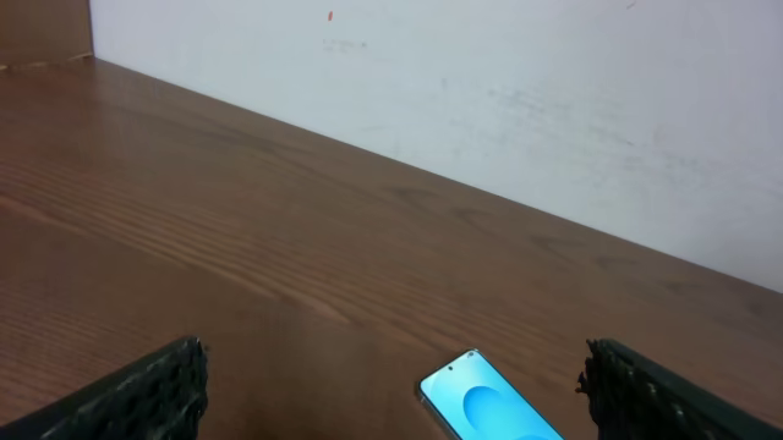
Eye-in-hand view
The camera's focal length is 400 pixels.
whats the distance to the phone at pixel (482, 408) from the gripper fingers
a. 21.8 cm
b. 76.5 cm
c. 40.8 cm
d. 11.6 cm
a. 21.8 cm
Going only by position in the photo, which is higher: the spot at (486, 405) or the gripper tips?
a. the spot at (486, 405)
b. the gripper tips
b. the gripper tips
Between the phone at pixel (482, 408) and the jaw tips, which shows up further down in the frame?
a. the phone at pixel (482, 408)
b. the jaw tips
a. the phone at pixel (482, 408)
